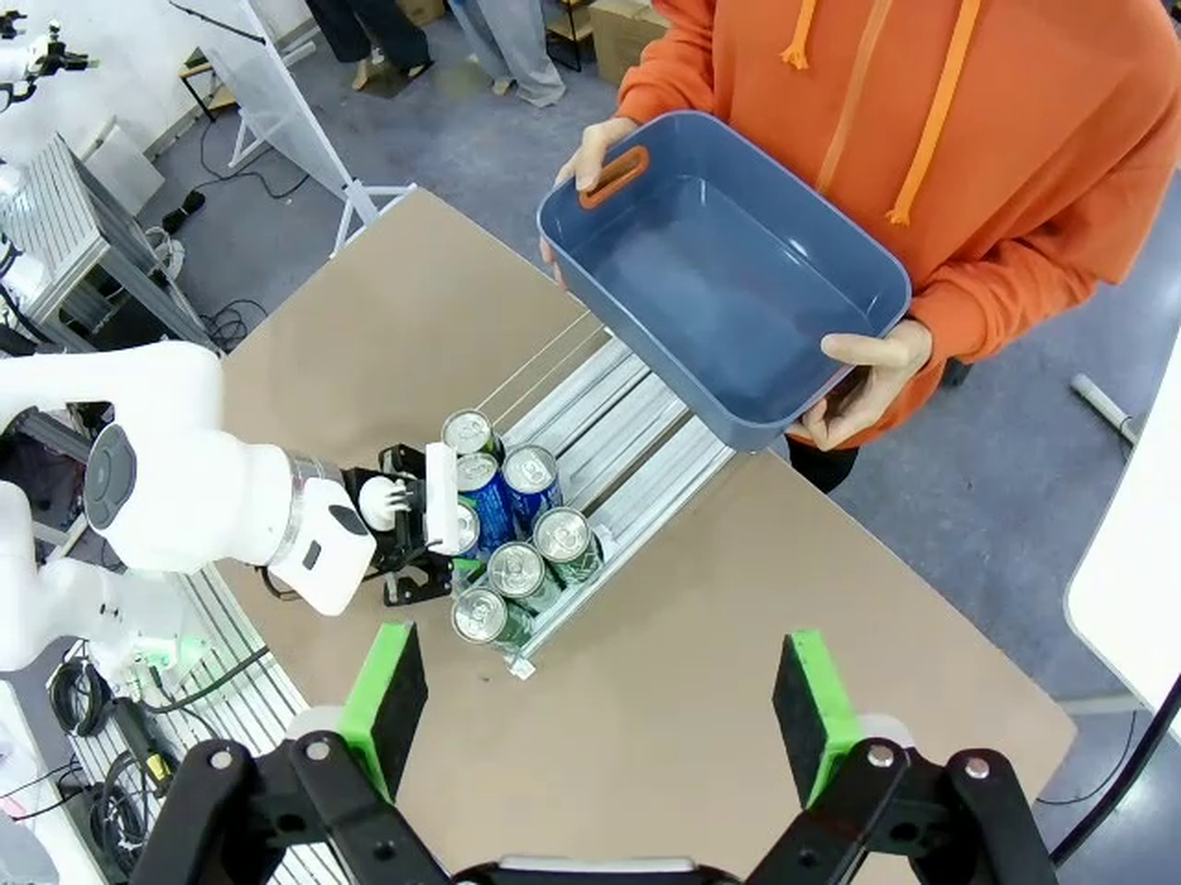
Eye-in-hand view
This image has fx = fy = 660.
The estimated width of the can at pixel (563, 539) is 4.8 cm.
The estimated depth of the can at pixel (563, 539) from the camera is 59.6 cm.
